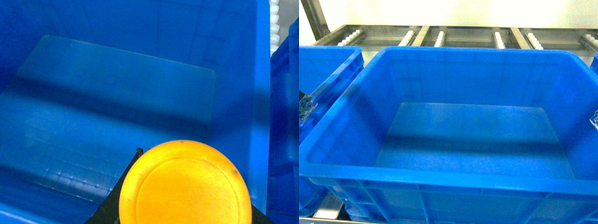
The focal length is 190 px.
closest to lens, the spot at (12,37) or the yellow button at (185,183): yellow button at (185,183)
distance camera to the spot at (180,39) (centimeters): 33
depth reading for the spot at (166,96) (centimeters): 36
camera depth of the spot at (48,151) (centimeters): 32
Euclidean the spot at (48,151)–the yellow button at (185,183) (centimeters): 32
